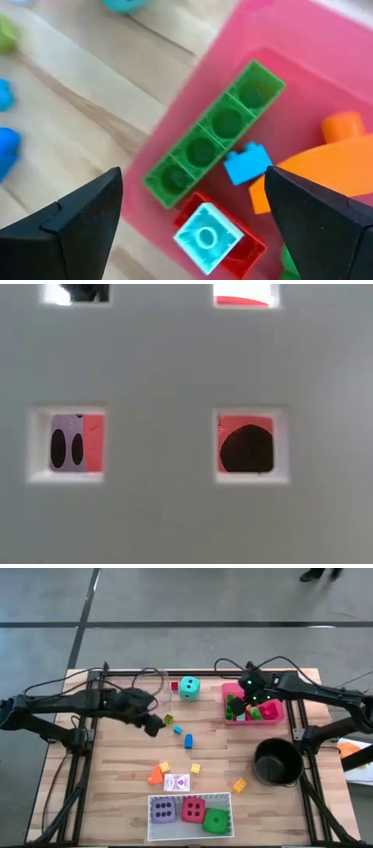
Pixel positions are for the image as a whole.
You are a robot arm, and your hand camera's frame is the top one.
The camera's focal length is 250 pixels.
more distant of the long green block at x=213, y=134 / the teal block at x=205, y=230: the long green block
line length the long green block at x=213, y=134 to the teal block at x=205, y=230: 3 in
